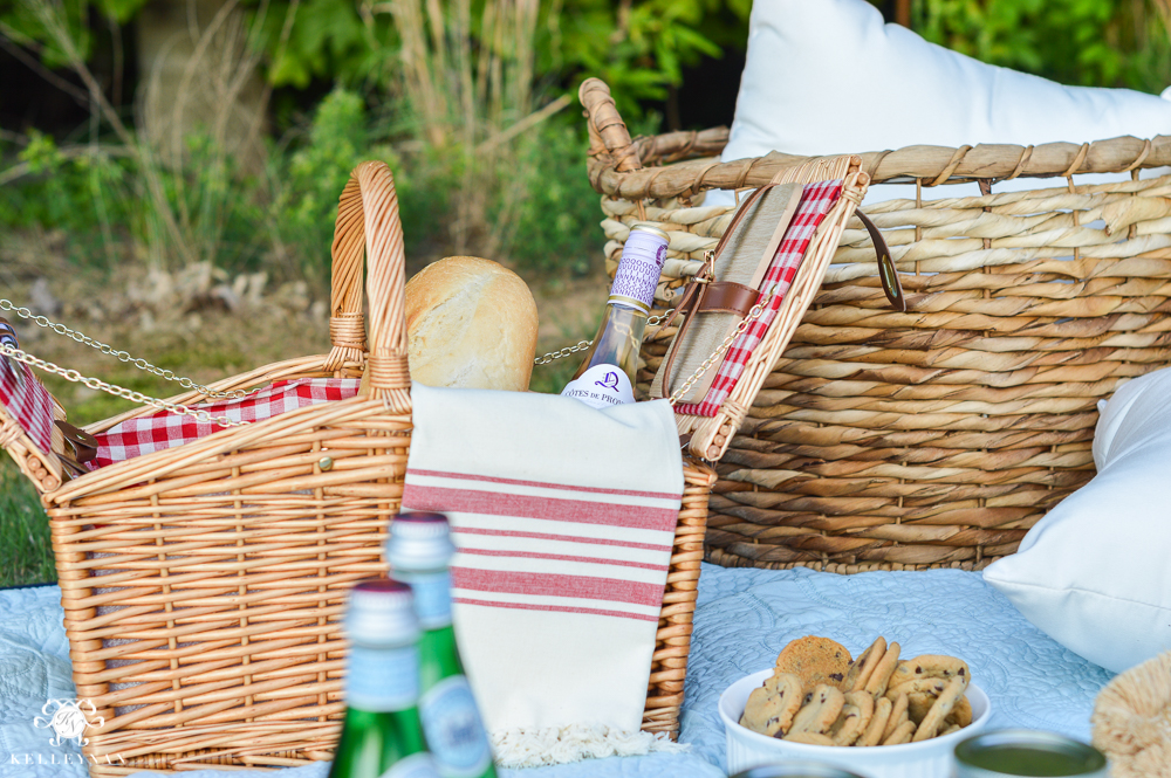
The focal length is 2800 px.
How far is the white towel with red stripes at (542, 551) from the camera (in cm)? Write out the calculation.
Edge pixels: (535, 392), (535, 765)
Physical size ≈ 25.5 cm
Apparent size = 765 - 392 = 373 px
Distance = focal length · physical size / apparent size = 2800 · 25.5 / 373 = 191.4 cm
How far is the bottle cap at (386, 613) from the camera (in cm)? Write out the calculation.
Edge pixels: (344, 620), (417, 620)
Physical size ≈ 3.7 cm
Apparent size = 417 - 344 = 73 px
Distance = focal length · physical size / apparent size = 2800 · 3.7 / 73 = 141.9 cm
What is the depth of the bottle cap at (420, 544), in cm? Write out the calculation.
Edge pixels: (385, 546), (455, 546)
Physical size ≈ 3.9 cm
Apparent size = 455 - 385 = 70 px
Distance = focal length · physical size / apparent size = 2800 · 3.9 / 70 = 156.0 cm
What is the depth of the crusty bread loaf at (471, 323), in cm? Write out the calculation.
Edge pixels: (469, 256), (469, 388)
Physical size ≈ 10.1 cm
Apparent size = 388 - 256 = 132 px
Distance = focal length · physical size / apparent size = 2800 · 10.1 / 132 = 214.2 cm
